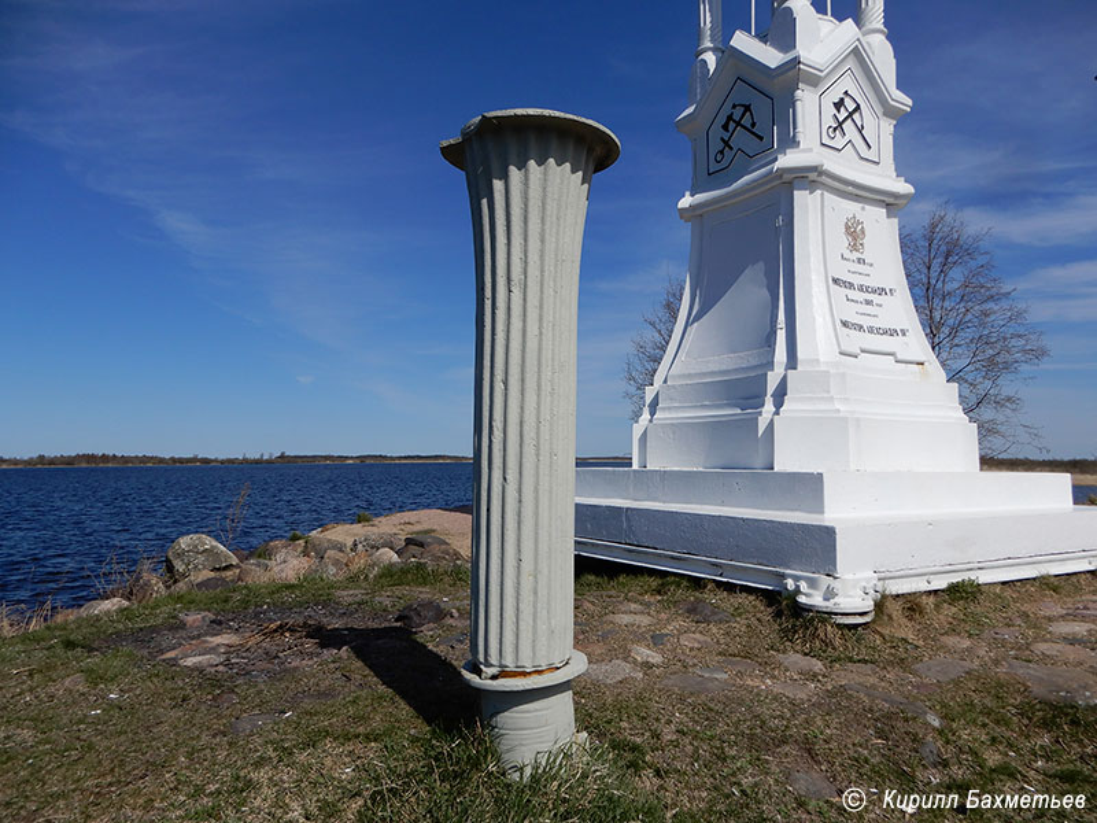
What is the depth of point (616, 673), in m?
4.32
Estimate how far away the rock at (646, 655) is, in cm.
465.4
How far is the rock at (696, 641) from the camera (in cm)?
502.3
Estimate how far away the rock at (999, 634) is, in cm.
531.2
